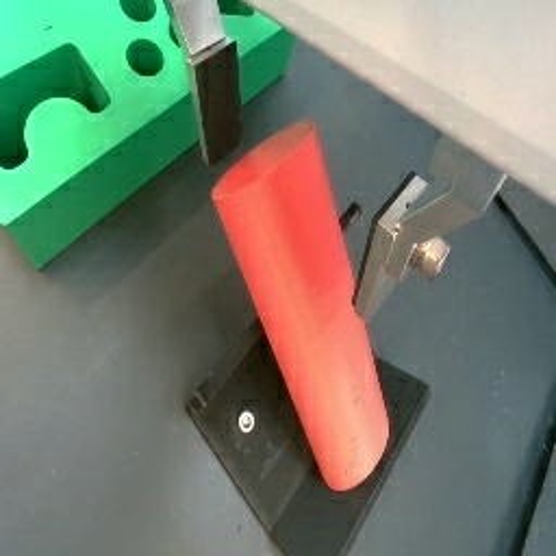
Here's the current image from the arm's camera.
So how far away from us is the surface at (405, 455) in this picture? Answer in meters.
About 0.248 m from the camera.

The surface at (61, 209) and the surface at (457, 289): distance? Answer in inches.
My estimate is 12.1 in.

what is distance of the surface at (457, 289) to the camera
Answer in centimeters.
The camera is 30.3 cm from the surface at (457, 289).

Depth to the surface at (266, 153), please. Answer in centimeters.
Roughly 14.6 cm from the viewpoint.

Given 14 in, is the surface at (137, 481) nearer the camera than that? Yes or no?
yes

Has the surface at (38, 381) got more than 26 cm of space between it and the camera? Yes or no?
no

